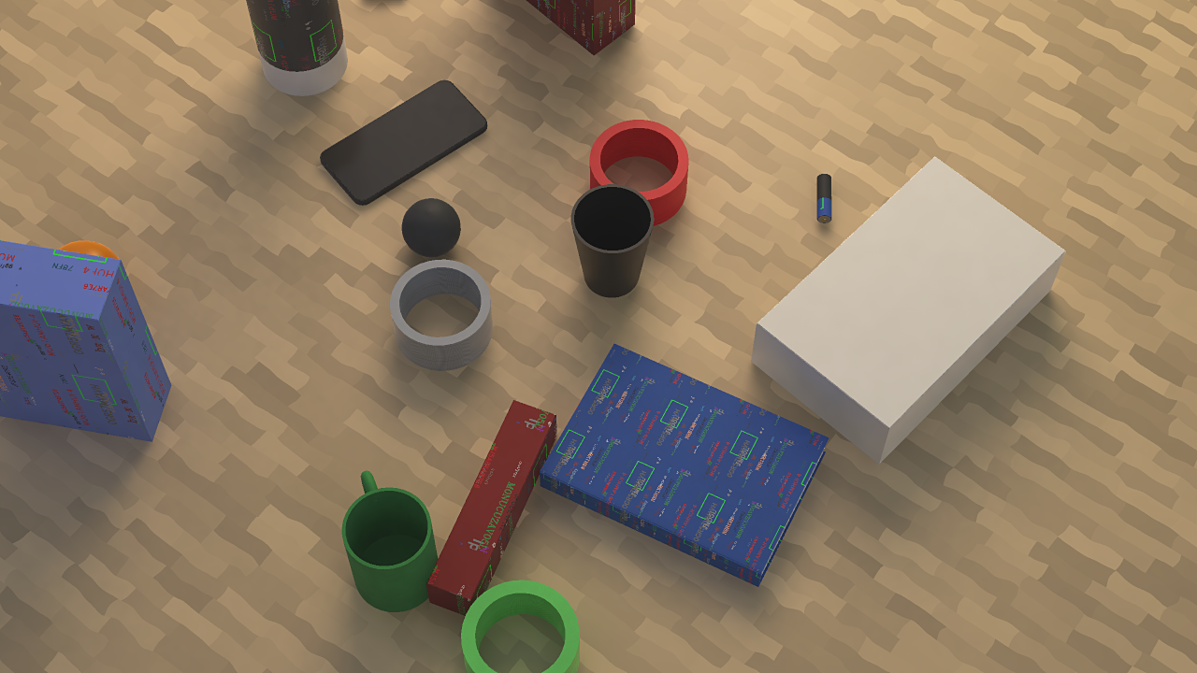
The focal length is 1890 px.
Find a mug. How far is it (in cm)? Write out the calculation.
Position in the image: (389, 541)
Edge pixels: (374, 480), (407, 609)
Size in pixels = √((407 − 374)² + (609 − 480)²) = 133 px
True size ≈ 11.7 cm
Distance from the camera = focal length × true size / size in pixels = 1890 × 11.7 / 133 = 166.3 cm
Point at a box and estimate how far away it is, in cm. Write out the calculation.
Position in the image: (492, 508)
Edge pixels: (446, 608), (540, 409)
Size in pixels = √((540 − 446)² + (608 − 409)²) = 220 px
True size ≈ 19.8 cm
Distance from the camera = focal length × true size / size in pixels = 1890 × 19.8 / 220 = 170.1 cm
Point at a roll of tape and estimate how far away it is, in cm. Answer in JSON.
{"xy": [520, 603], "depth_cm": 162.7}
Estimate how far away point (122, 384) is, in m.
1.638
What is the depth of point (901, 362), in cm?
169.4
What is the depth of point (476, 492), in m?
1.660
